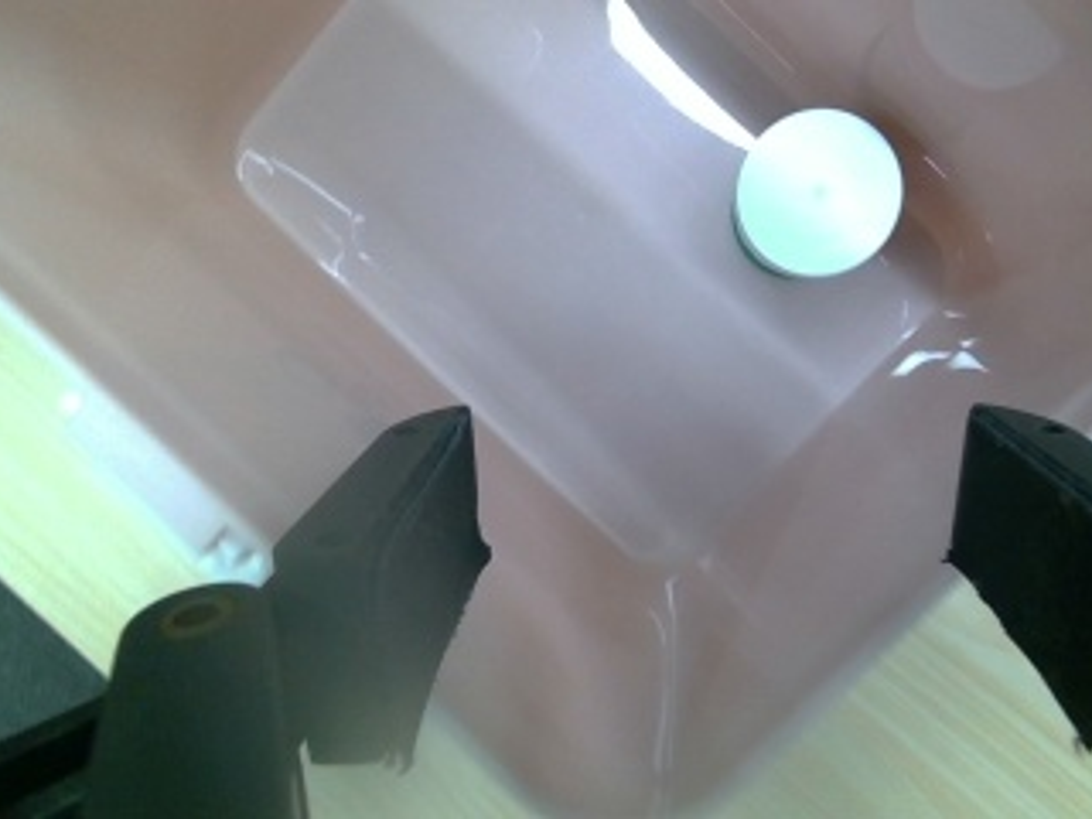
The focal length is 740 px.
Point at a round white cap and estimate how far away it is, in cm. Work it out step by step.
Location: (817, 192)
Edge pixels: (819, 110), (819, 278)
Span in the image = 278 - 110 = 168 px
Real span ≈ 4.0 cm
Depth = focal length * real span / span in the image = 740 * 4.0 / 168 = 17.6 cm
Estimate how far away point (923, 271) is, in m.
0.234
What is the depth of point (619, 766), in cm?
14.2
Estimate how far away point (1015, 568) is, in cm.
8.7
